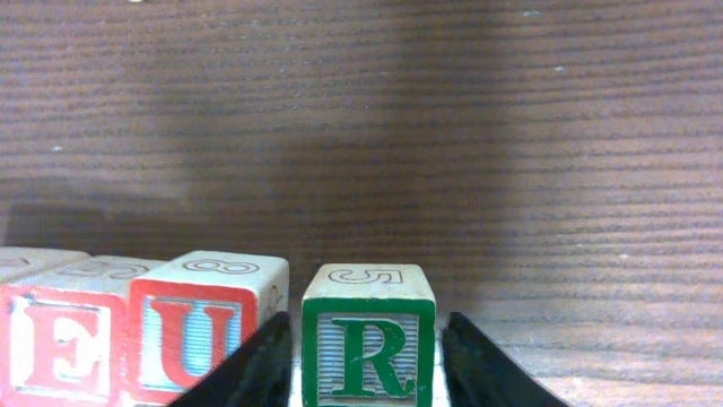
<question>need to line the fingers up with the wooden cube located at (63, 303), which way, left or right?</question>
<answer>left</answer>
